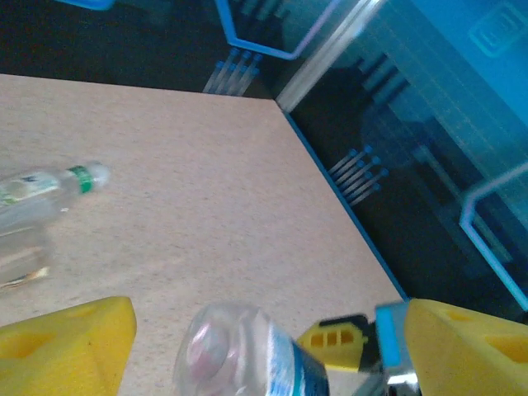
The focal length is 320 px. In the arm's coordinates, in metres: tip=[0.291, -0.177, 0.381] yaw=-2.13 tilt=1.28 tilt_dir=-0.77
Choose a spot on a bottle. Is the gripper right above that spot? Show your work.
Bottle: pixel (35, 195)
Spot straight below the gripper: below the picture
Error right in the picture ≈ -0.125 m
Error up in the picture ≈ 0.215 m
Picture right, in the arm's axes = (cos(yaw), sin(yaw)) = (cos(-2.13), sin(-2.13)) = (-0.531, -0.848)
Picture up, in the arm's axes = (-sin(yaw), cos(yaw)) = (0.848, -0.531)
Move = error right × picture right + error up × picture up = -0.125 × (-0.531, -0.848) + 0.215 × (0.848, -0.531) = (0.249, -0.008) m
Target = tip + move = (0.291, -0.177) + (0.249, -0.008) = (0.540, -0.185) m
Distance to move = √(0.249² + (-0.008)²) = 0.249 m
Lined up (within 0.02 m)? 0.249 ≥ 0.02, so no
